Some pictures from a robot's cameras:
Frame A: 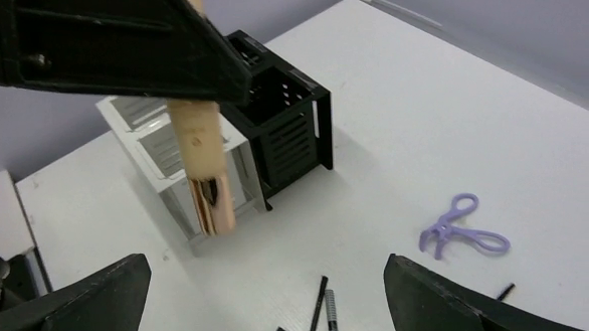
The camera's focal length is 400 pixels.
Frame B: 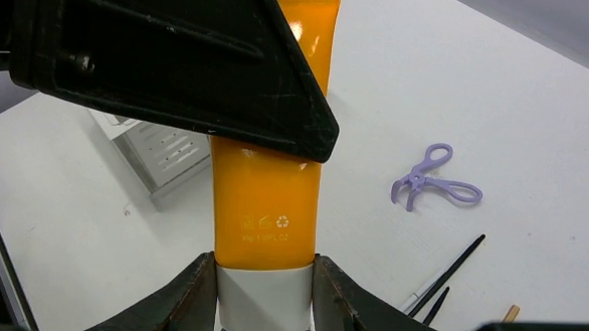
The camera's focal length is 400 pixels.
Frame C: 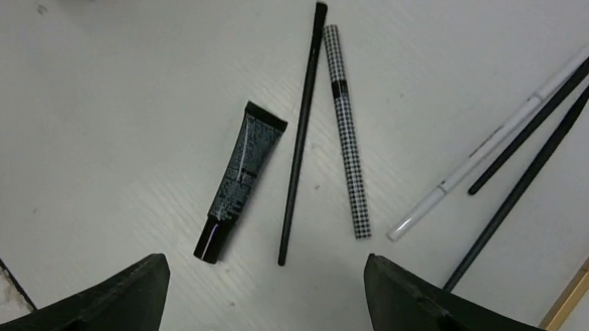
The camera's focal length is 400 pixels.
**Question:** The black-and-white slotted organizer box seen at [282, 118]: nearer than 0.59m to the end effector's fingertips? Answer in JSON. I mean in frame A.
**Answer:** {"value": true}

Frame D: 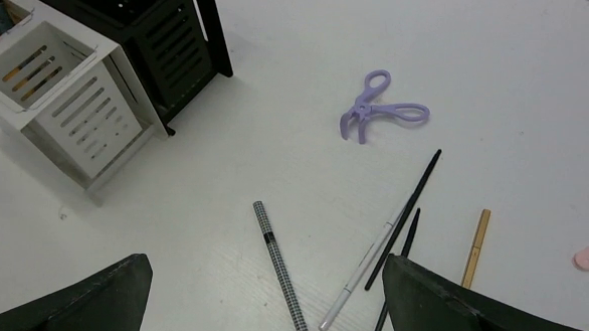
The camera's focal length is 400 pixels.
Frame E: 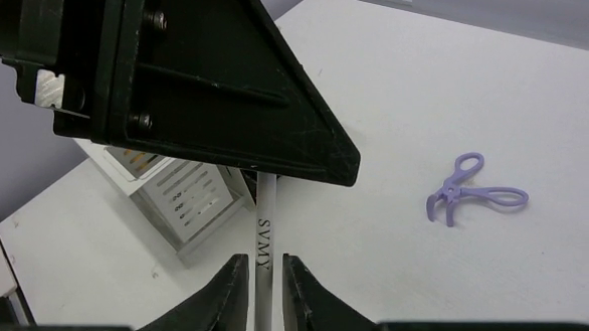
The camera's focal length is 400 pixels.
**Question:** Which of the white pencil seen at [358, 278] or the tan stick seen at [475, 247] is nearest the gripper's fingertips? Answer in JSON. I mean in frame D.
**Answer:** {"value": "white pencil"}

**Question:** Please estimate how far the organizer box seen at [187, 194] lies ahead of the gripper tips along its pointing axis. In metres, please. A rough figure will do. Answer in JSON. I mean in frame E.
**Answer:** {"value_m": 0.19}

